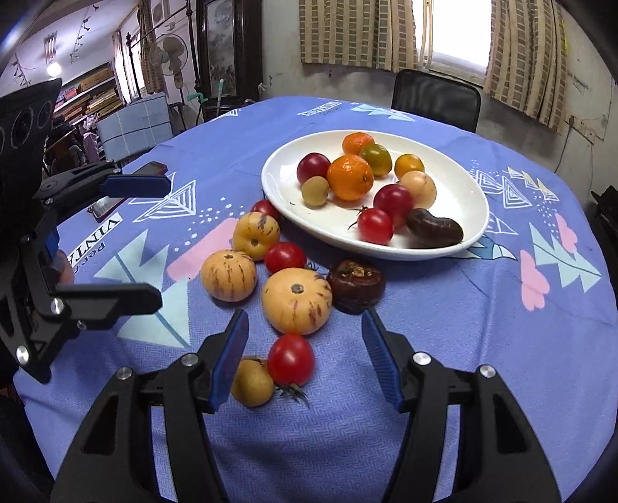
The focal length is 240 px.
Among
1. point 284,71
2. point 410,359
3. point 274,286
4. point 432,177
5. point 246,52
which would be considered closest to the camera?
point 410,359

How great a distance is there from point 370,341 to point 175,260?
190 mm

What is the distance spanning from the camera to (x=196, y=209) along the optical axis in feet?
0.845

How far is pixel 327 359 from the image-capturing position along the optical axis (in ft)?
0.462

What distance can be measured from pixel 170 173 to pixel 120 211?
107mm

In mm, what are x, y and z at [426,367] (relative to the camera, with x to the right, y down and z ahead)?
(42, 40, 68)

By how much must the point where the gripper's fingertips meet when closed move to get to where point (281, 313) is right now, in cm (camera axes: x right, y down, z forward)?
(-1.6, -0.1, 0.7)

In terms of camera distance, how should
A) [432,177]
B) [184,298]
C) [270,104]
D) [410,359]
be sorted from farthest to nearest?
[270,104] > [432,177] > [184,298] > [410,359]

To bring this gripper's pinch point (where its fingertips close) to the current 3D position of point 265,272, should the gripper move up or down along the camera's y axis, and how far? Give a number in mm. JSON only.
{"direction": "up", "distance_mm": 20}

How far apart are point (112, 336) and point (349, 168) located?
0.867ft

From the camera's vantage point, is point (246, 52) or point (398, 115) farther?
point (246, 52)

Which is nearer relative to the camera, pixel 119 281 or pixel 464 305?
pixel 464 305

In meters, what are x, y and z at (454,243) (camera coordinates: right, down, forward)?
(0.115, -0.007, 0.159)

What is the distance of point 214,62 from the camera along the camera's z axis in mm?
1260

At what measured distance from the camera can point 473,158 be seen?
34.7cm

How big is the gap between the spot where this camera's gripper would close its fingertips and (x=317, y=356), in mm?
34

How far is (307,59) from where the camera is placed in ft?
3.603

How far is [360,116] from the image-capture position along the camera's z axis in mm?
477

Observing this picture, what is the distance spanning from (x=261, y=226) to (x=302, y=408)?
0.133 metres

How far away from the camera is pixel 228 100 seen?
55.23 inches

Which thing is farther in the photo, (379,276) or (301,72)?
(301,72)

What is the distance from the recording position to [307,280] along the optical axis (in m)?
0.150

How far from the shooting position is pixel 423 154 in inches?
11.45

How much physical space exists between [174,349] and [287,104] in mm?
666

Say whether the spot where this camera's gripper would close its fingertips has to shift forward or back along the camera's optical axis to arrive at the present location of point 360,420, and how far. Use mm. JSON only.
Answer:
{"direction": "back", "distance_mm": 19}

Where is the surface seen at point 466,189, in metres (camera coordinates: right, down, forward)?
(0.194, -0.077, 0.233)

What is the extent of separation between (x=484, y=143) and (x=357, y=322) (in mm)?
543
